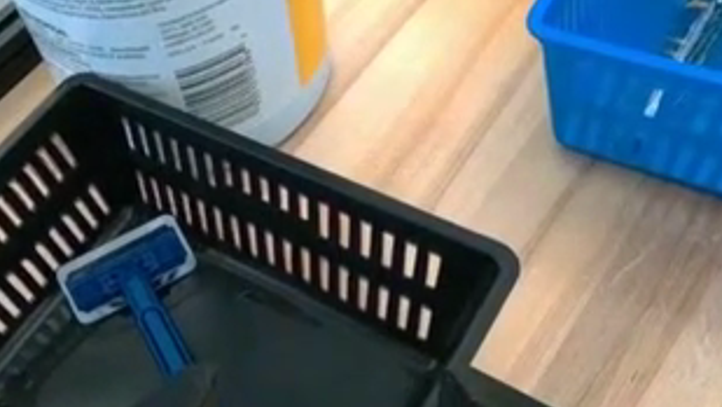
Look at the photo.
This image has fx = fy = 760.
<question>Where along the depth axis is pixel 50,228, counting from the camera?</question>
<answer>24.4 centimetres</answer>
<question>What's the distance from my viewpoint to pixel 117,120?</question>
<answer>24.1 centimetres</answer>
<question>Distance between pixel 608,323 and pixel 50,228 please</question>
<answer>18.1 centimetres</answer>
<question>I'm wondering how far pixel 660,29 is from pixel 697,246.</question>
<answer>9.7 centimetres</answer>
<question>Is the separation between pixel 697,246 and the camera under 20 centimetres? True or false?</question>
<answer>false</answer>
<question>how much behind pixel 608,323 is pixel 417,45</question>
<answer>7.9 centimetres</answer>
